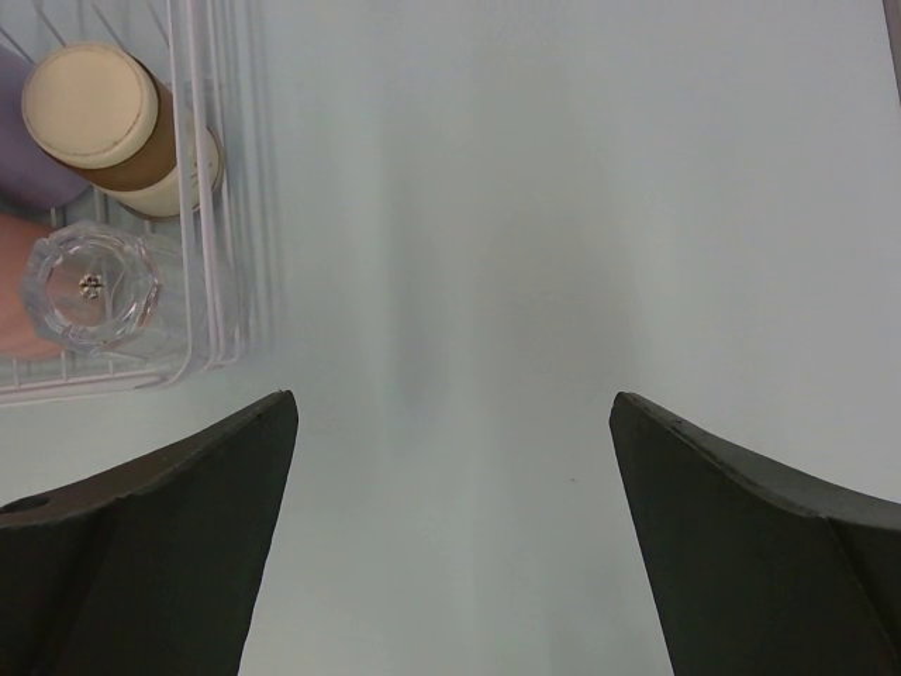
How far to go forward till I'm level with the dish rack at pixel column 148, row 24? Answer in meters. 0.339
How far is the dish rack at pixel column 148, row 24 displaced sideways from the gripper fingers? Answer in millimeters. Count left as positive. 219
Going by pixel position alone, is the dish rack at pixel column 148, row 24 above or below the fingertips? above
